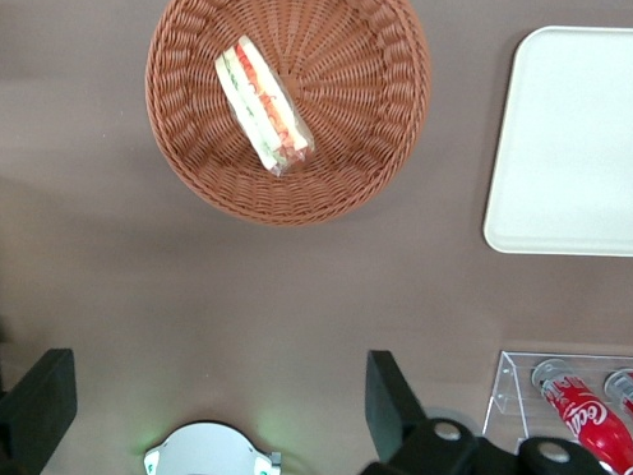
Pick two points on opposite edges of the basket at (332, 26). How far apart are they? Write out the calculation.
Physical size ≈ 29.2 cm
Edges: (146, 81), (429, 81)
Apparent size = 429 - 146 = 283 px
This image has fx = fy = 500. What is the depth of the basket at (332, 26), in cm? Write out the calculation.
Distance from the camera = focal length * physical size / apparent size = 500 * 29.2 / 283 = 51.6 cm
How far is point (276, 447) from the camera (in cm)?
73.3
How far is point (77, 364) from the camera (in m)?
0.69
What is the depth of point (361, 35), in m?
0.53
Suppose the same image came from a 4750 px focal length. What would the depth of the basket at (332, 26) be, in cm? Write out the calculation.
Distance from the camera = focal length * physical size / apparent size = 4750 * 29.2 / 283 = 490.1 cm
